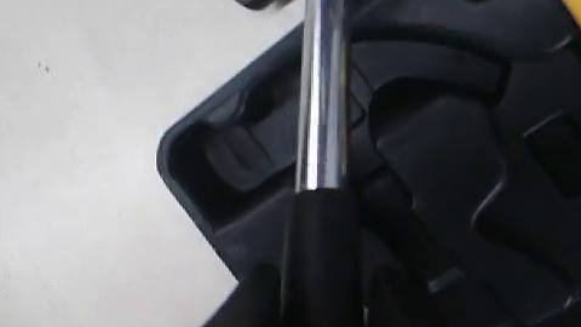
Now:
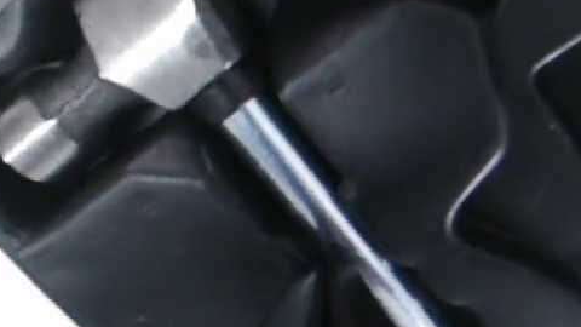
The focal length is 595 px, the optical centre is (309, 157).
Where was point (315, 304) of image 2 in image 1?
on the gripper
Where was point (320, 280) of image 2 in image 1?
on the gripper
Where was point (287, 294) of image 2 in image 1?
on the gripper
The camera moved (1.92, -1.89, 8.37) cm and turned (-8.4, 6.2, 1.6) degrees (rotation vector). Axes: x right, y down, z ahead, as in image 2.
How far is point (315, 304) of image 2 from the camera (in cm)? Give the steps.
In image 1: it moves with the camera, so can't triangulate
Depth ≈ 9.8 cm
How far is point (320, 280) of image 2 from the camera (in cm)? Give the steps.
In image 1: it moves with the camera, so can't triangulate
Depth ≈ 10.7 cm
